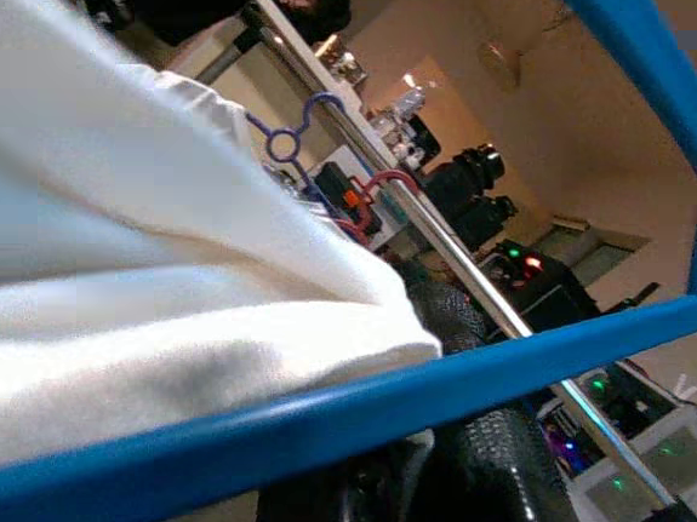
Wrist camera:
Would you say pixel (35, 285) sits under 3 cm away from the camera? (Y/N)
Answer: N
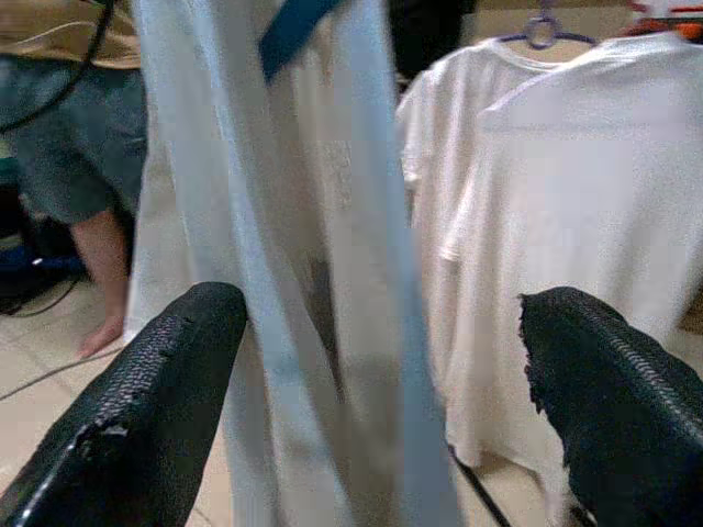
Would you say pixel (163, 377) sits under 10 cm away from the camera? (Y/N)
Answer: Y
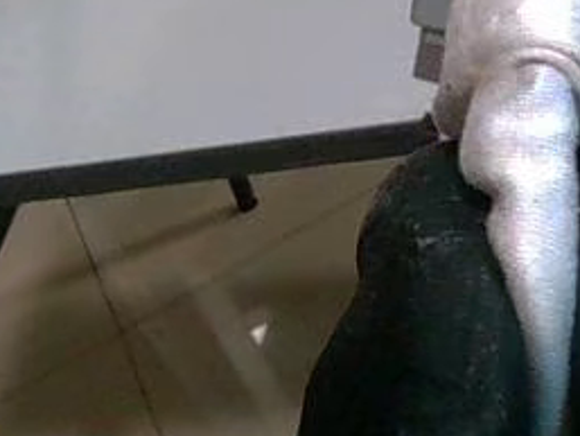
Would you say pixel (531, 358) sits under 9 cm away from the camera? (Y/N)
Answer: Y
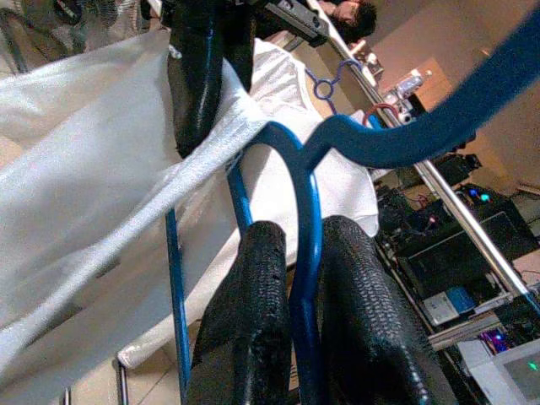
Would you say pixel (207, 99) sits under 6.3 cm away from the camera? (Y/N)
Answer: N
